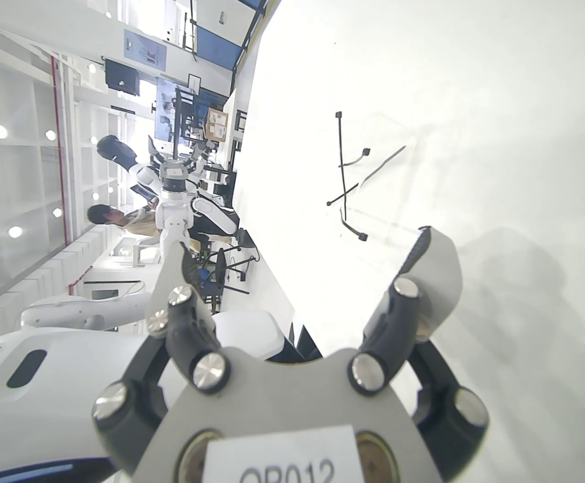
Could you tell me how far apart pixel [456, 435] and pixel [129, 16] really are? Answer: 588.6 centimeters
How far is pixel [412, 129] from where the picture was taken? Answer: 16.0 centimeters
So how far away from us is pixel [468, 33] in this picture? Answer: 13.0 centimeters
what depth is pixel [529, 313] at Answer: 9.5 centimeters
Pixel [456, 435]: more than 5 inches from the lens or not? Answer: No
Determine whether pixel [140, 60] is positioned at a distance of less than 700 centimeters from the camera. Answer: Yes
